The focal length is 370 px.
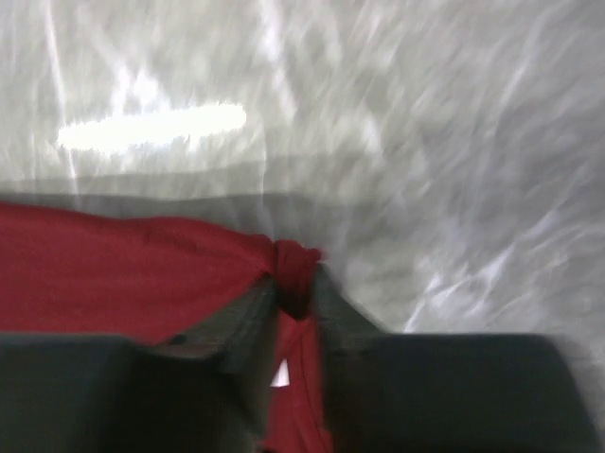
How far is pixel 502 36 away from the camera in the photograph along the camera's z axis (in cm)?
13.3

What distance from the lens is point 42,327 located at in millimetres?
202

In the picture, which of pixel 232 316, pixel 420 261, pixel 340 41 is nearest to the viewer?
pixel 232 316

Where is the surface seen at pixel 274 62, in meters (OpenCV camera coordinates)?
(-0.011, -0.066, 0.148)

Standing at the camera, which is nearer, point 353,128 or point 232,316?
point 232,316

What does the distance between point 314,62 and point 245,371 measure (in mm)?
122

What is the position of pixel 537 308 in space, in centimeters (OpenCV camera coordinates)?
(10.8, 3.8, 16.7)

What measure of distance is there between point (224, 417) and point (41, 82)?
0.176m

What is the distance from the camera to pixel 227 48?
149mm

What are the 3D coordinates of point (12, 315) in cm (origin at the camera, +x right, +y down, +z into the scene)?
(-15.6, 4.8, 20.1)

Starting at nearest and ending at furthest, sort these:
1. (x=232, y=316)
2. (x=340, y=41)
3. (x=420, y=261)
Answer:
1. (x=232, y=316)
2. (x=340, y=41)
3. (x=420, y=261)

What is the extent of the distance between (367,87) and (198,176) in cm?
8.3

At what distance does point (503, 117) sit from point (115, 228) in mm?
177

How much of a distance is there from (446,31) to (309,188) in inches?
3.17

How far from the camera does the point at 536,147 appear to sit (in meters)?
0.144

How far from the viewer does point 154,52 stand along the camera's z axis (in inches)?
6.07

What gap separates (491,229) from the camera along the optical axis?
15.8 cm

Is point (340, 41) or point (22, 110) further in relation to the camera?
point (22, 110)

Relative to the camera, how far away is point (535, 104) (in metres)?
0.139

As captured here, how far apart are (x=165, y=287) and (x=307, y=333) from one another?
7.3 cm

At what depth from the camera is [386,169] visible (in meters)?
0.156

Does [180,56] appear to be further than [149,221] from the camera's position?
No

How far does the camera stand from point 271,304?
0.337 ft
